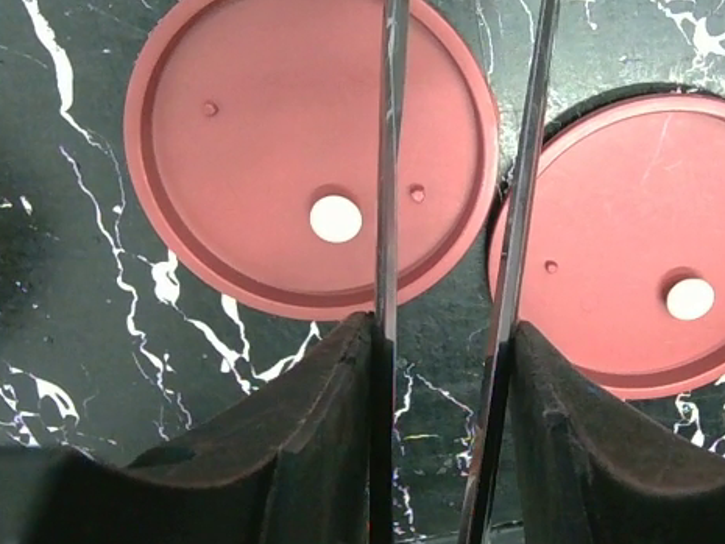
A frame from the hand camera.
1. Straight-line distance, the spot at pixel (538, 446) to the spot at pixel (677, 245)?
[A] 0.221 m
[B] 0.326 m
A
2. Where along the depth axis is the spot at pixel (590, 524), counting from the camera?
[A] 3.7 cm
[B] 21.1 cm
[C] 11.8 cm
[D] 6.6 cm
D
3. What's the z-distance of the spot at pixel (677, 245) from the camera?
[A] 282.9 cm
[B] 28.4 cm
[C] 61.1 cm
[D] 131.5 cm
B
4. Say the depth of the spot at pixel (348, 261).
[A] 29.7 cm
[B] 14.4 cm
A
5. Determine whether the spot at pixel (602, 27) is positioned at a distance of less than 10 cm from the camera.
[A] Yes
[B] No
B
